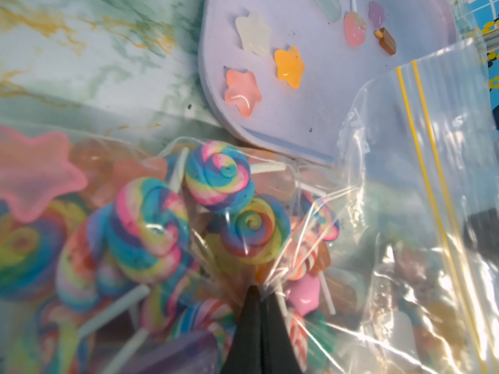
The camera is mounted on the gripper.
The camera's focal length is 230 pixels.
Distance from the fingertips to the lilac plastic tray @ (293,124): 0.089 m.
